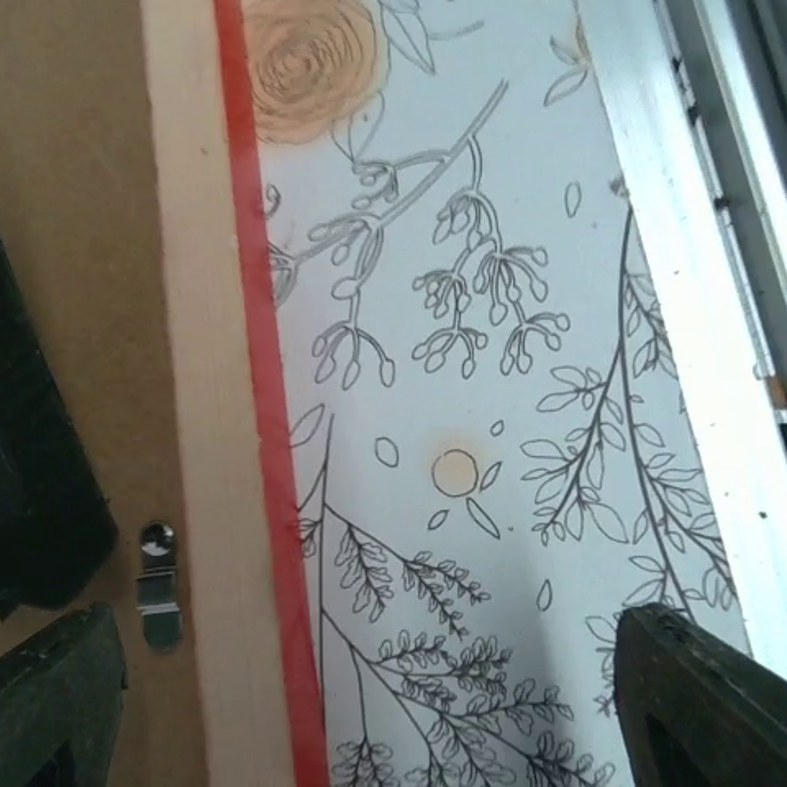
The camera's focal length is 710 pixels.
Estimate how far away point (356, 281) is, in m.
0.15
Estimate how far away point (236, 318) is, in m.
0.14
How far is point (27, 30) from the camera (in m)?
0.17
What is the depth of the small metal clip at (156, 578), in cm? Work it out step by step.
Actual size ≈ 2.4 cm
Edges: (152, 522), (162, 649)
Apparent size = sqrt((162 - 152)^2 + (649 - 522)^2) = 127 px
Distance from the camera = focal length * actual size / apparent size = 710 * 2.4 / 127 = 13.4 cm
